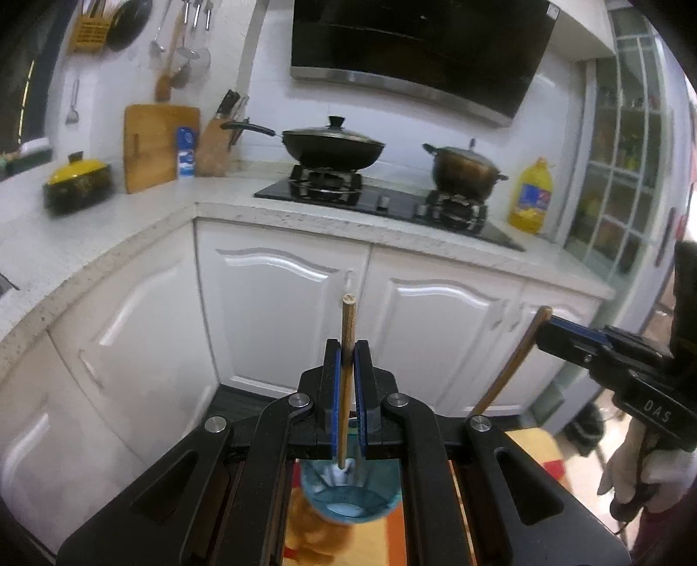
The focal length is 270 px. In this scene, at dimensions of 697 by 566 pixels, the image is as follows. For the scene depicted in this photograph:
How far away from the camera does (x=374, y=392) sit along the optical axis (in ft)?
0.277

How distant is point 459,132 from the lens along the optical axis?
93.2 centimetres

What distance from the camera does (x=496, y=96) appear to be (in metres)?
0.712

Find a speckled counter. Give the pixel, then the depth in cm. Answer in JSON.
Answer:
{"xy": [392, 230], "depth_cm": 56.3}

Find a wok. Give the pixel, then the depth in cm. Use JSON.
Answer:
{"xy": [333, 145], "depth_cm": 65.4}

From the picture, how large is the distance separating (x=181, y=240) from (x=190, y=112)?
59.3cm

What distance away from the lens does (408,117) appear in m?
0.925

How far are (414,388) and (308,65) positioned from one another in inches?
48.77

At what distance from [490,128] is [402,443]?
1270mm

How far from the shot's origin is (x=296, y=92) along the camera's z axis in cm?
88.5

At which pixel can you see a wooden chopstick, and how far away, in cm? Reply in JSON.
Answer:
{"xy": [347, 330], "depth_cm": 11.1}

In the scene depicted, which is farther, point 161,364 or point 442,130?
point 442,130

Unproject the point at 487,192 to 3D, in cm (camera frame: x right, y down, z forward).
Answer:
(46.9, -30.3, 75.5)

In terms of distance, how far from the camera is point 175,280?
56.2cm

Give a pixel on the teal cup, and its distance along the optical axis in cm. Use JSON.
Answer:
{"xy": [348, 500], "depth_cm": 26.9}

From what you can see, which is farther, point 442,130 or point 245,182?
point 442,130

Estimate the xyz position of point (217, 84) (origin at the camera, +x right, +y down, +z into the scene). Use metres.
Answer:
(-0.500, -0.788, 0.747)

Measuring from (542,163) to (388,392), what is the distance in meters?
1.268

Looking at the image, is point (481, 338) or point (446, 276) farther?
point (481, 338)

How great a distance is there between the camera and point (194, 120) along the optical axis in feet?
2.499

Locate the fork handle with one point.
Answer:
(509, 365)

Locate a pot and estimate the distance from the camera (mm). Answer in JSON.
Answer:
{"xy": [464, 170], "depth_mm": 711}

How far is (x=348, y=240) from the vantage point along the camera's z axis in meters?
0.601
